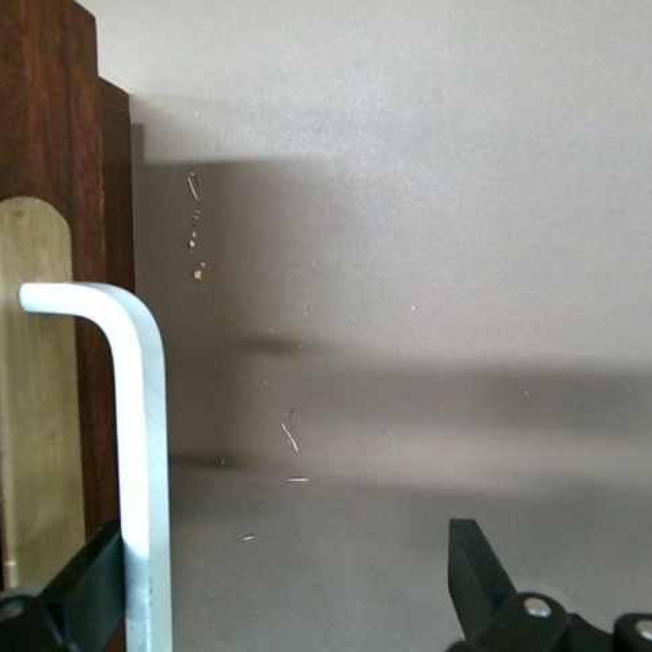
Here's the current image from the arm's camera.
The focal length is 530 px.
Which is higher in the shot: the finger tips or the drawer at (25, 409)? the drawer at (25, 409)
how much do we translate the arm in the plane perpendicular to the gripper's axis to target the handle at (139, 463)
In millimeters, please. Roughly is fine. 38 to the left / 31 up
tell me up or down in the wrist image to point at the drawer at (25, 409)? up
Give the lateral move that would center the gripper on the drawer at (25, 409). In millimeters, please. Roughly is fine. 77 to the left
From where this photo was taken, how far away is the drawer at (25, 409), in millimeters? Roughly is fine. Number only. 152
